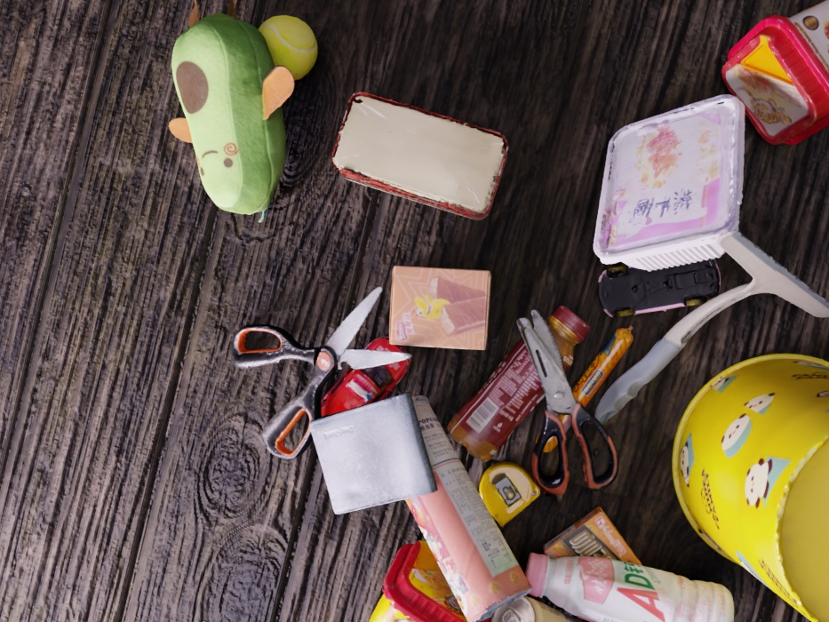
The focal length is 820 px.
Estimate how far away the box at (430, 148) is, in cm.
82.7
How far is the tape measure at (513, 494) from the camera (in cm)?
85.0
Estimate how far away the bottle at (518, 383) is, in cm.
83.3
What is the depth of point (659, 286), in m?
0.816
